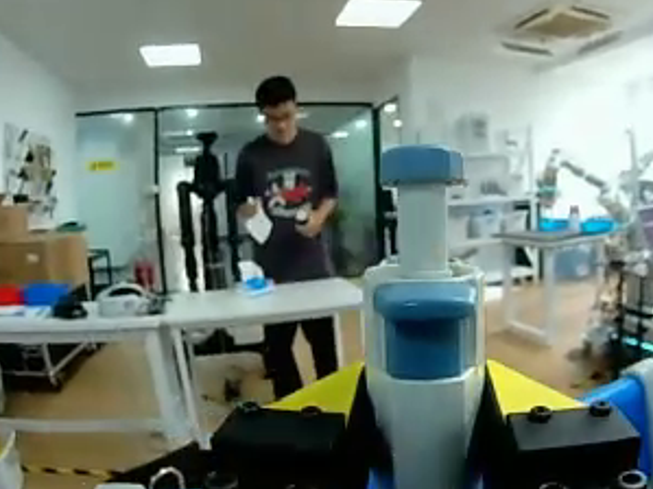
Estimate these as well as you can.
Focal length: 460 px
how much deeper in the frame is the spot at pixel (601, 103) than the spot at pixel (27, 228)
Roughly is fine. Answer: 169 centimetres.
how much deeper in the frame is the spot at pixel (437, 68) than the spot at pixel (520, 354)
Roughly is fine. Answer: 177 centimetres.
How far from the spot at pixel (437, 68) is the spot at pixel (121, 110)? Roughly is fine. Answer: Estimated: 390 centimetres.
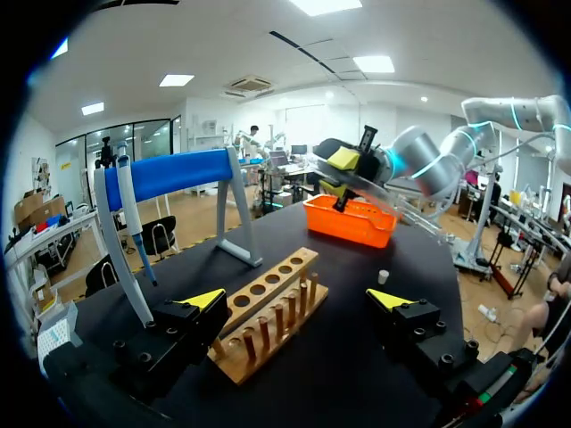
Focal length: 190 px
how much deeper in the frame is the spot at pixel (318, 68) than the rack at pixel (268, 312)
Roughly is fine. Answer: 227 centimetres.
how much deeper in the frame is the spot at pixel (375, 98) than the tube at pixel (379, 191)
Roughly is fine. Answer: 352 centimetres.
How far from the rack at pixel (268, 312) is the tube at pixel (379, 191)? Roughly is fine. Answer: Estimated: 25 centimetres.
